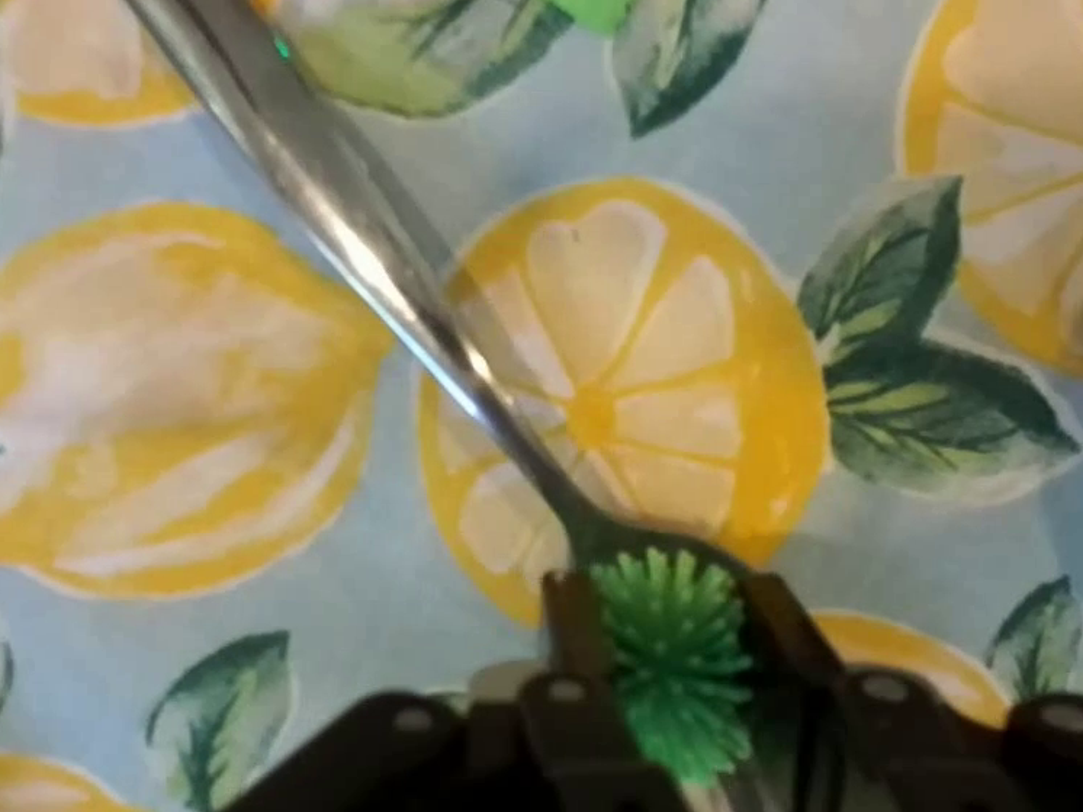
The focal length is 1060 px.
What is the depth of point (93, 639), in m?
0.197
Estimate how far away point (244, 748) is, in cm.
20.1
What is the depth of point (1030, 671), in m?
0.197
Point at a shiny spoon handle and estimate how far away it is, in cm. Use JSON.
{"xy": [231, 58], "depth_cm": 17.3}
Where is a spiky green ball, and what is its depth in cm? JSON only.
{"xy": [669, 596], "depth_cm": 16.7}
